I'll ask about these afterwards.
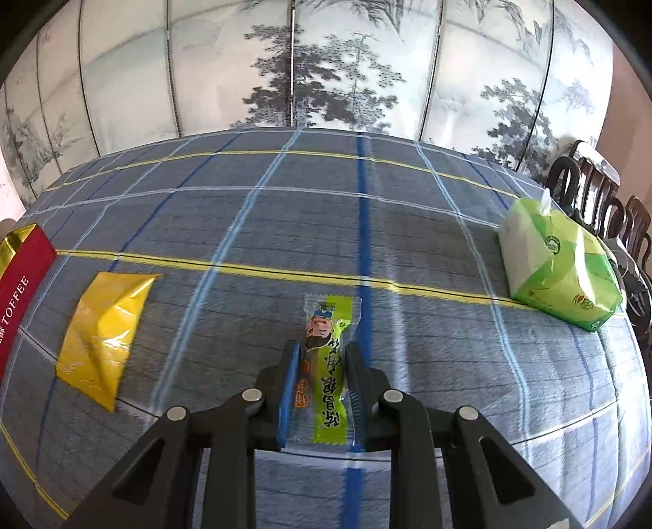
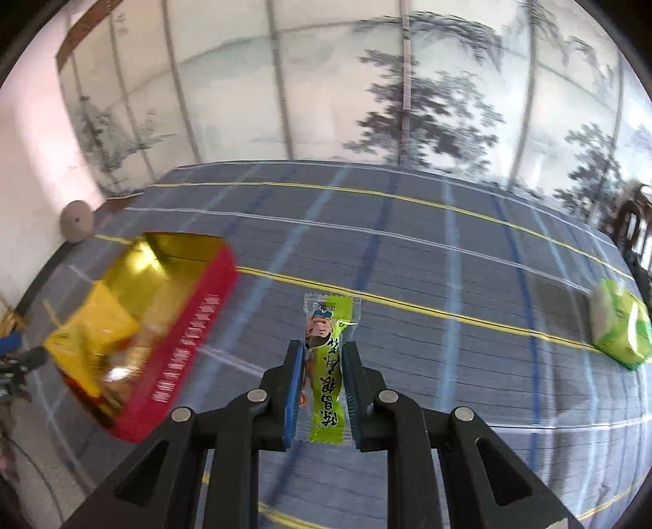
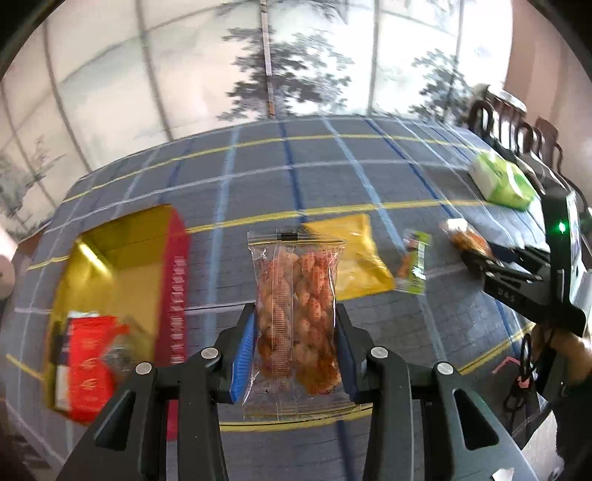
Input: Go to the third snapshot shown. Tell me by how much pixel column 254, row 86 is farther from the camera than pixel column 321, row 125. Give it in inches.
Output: 11.5
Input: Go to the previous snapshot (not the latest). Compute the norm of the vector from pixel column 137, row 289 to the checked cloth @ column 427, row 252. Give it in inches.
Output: 15.7
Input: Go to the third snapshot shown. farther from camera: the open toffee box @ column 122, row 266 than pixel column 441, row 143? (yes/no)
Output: no
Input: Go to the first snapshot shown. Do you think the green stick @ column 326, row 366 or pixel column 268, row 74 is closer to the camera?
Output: green stick @ column 326, row 366
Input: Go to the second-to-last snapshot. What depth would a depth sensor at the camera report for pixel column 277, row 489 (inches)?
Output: 5.4
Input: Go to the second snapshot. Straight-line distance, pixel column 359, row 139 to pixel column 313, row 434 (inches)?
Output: 39.0
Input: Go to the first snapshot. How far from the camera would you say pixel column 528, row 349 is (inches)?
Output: 5.1
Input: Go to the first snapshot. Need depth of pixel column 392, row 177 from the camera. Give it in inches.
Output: 10.7
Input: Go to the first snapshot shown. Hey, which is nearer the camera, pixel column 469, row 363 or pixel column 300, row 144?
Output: pixel column 469, row 363
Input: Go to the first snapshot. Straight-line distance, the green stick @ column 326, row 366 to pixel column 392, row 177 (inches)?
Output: 9.7
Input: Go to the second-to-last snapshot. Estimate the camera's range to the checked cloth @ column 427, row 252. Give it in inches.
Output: 11.5
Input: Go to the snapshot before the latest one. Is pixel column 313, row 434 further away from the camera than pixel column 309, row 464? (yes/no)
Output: no
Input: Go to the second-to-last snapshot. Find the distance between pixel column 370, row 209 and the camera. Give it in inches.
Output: 14.4
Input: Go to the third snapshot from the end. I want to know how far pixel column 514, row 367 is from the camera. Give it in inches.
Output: 4.8
